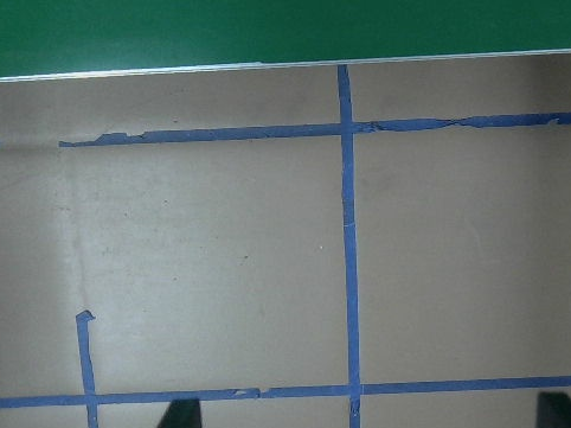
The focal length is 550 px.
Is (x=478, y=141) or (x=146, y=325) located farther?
(x=146, y=325)

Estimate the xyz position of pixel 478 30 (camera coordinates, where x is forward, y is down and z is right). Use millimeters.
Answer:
(384, -132, 138)

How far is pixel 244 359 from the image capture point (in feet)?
1.687

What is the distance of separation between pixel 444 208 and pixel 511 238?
0.067 meters

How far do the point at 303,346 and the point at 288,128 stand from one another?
0.656 feet

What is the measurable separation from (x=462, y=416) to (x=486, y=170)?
9.18 inches

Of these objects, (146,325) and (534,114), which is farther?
(146,325)

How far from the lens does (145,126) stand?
486mm

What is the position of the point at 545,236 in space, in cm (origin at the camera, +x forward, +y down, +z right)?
(47.5, 2.0, 23.3)

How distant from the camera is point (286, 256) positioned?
496 mm

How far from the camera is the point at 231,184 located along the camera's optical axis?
48.8 centimetres

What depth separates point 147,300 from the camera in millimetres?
512

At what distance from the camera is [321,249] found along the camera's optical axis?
0.492 meters

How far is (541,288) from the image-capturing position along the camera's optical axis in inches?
19.02

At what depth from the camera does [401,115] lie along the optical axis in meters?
0.468

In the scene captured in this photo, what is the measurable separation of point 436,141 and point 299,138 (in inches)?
4.72

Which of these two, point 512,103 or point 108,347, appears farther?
point 108,347

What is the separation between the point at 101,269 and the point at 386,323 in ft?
0.866

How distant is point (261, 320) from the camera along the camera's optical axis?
507 mm

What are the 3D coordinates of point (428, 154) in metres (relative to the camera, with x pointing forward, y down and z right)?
(0.472, -0.052, 0.125)

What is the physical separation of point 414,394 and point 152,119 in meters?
0.345
